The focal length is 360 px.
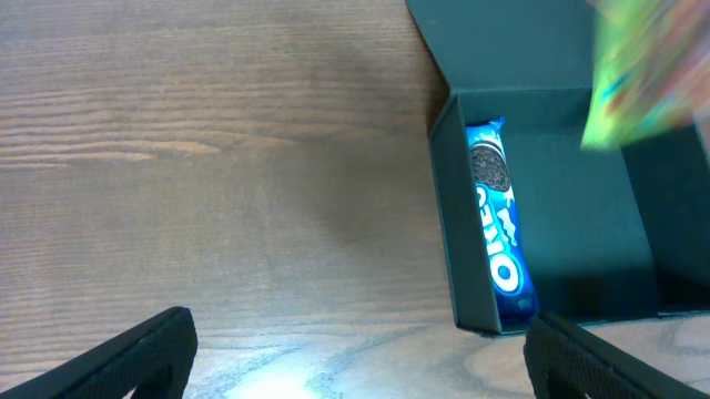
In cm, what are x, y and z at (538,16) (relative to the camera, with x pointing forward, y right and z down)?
(36.1, 18.3, -18.6)

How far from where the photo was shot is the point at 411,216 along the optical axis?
33.5cm

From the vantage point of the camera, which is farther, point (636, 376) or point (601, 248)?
point (601, 248)

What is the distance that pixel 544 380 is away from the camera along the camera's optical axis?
0.086 m

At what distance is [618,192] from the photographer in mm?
351

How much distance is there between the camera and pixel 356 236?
328 millimetres

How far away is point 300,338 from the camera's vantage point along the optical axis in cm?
30.3

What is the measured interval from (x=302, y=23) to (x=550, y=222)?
1.057ft

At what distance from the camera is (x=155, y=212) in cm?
32.3

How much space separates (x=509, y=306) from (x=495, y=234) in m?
0.057

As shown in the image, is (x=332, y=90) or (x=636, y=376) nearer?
(x=636, y=376)

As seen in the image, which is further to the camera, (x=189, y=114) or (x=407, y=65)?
(x=407, y=65)

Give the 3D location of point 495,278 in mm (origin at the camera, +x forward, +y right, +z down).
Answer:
(285, 109, 62)

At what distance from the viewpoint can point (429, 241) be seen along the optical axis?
33.0cm

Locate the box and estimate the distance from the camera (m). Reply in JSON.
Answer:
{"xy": [450, 222], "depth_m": 0.313}

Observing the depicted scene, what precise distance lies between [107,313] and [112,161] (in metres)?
0.136

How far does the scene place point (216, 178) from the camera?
0.333 m

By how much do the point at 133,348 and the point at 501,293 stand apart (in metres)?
0.268
